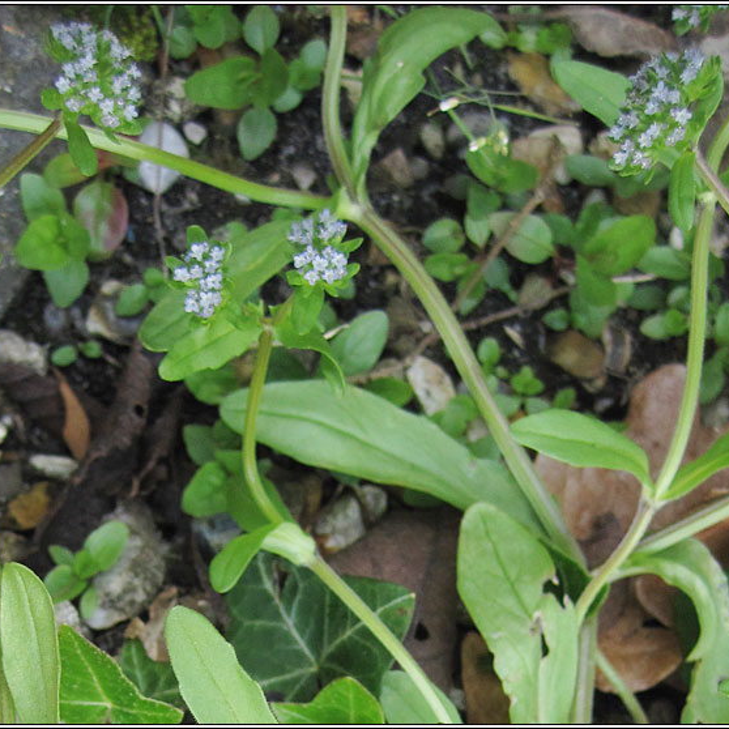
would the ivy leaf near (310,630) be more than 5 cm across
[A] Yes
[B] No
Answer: B
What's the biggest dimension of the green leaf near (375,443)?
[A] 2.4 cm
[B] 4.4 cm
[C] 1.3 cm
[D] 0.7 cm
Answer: B
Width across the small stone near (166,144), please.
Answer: 0.8 cm
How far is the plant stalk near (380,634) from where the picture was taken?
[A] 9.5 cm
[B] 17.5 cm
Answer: B
